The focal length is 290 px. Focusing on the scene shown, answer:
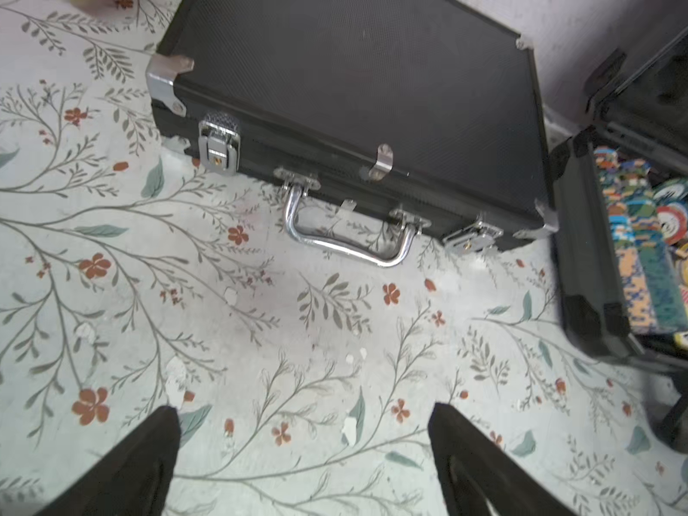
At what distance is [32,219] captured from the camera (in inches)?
6.08

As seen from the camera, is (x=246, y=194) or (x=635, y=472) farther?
(x=635, y=472)

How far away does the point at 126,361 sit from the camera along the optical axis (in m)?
0.155

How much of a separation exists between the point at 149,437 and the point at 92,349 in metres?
0.120

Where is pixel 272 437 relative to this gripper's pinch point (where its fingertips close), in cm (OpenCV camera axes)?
(-3.3, 5.3, 7.8)

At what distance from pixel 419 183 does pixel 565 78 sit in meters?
0.352

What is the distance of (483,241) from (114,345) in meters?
0.259

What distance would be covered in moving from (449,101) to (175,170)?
0.699 ft

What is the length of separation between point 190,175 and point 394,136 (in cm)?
14.7

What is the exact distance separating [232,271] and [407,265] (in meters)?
0.139

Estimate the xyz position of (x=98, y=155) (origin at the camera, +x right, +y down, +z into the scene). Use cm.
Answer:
(-16.8, -6.6, 17.9)

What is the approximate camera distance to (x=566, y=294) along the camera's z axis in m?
0.293

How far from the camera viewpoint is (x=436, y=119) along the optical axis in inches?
8.74

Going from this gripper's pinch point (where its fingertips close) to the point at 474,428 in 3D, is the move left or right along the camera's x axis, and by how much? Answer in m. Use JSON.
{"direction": "right", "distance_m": 0.045}

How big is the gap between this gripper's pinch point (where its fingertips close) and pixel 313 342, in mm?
105

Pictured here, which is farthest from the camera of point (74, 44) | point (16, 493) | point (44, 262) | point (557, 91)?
point (557, 91)

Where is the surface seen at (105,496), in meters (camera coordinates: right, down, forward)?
(-0.050, 0.047, 0.056)

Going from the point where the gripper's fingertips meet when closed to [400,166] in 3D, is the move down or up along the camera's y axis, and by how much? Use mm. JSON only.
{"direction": "up", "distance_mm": 106}

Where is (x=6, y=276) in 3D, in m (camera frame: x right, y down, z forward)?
(-0.192, 0.010, 0.143)

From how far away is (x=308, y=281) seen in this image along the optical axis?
0.210 meters

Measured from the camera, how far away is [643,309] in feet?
0.857

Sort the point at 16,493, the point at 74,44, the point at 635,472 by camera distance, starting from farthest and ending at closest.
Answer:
the point at 635,472, the point at 74,44, the point at 16,493

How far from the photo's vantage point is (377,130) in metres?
0.198

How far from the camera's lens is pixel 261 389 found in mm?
178

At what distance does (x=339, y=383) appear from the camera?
197 millimetres

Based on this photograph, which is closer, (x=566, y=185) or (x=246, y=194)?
(x=246, y=194)

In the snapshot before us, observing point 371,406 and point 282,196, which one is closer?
point 371,406
